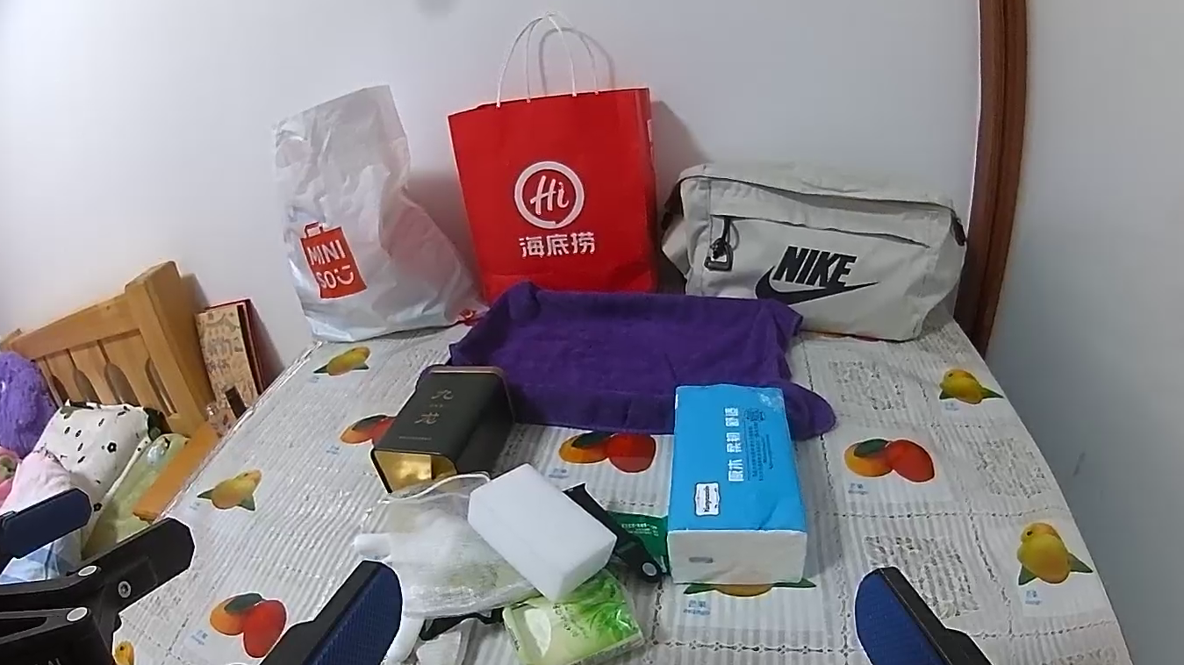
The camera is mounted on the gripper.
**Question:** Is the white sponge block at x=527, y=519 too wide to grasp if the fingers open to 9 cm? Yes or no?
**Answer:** No

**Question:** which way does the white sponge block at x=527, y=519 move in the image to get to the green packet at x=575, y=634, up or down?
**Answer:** Down

